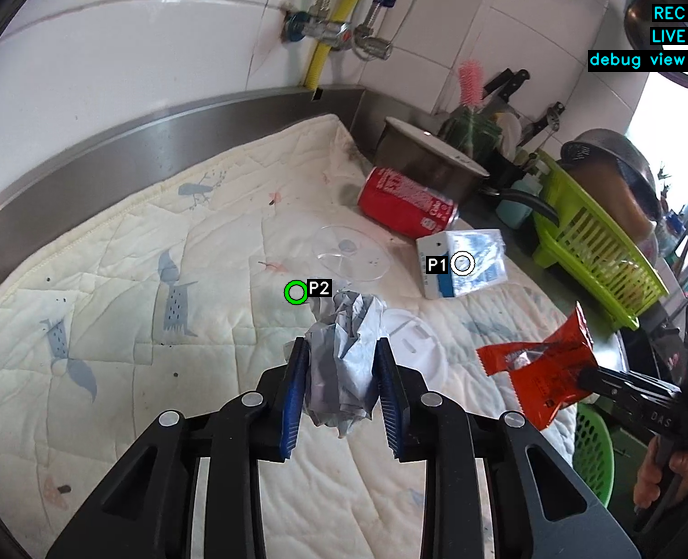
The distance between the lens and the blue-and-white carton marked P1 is 253 mm.
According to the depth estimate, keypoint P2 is 236 mm from the camera.
